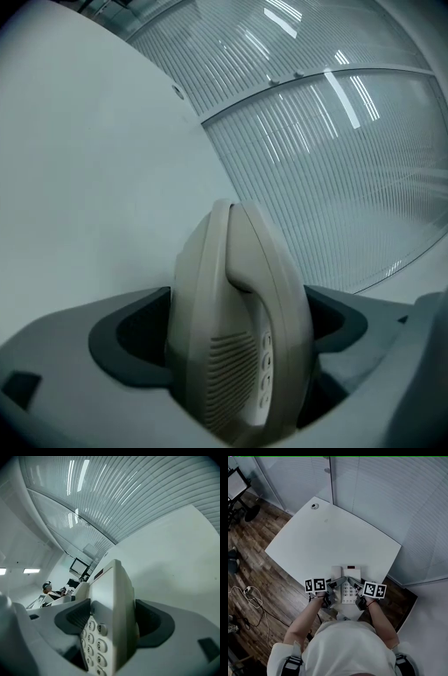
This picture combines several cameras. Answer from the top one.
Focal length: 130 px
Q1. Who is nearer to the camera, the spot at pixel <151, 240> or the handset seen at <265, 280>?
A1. handset seen at <265, 280>

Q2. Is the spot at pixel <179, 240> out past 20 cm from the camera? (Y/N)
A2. N

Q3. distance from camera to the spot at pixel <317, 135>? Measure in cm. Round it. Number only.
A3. 36

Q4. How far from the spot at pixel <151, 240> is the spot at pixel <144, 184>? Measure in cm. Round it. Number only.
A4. 6

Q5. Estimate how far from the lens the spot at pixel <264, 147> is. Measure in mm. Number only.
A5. 434

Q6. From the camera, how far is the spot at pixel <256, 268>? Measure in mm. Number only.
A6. 81

